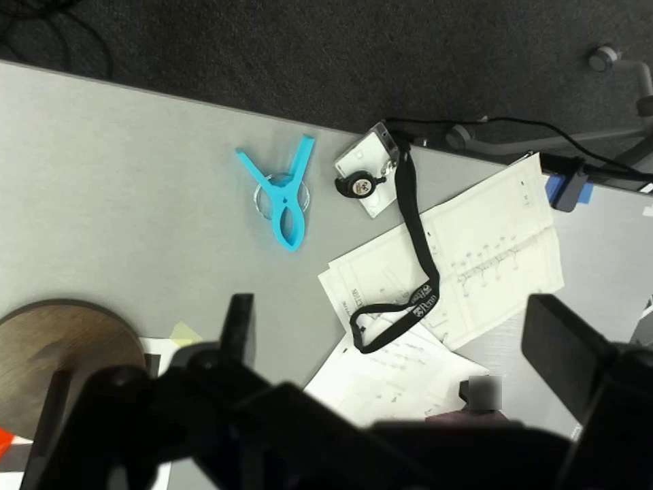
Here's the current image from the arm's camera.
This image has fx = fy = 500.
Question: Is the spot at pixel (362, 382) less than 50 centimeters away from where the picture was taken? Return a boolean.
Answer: false

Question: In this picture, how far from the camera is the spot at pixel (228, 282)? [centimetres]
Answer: about 55.8 centimeters

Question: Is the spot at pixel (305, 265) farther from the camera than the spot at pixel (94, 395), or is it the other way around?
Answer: the spot at pixel (305, 265)

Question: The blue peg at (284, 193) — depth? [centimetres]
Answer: about 51.2 centimeters

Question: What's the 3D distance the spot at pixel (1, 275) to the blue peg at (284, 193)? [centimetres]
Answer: about 29.5 centimeters

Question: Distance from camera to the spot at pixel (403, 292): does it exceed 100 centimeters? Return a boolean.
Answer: false

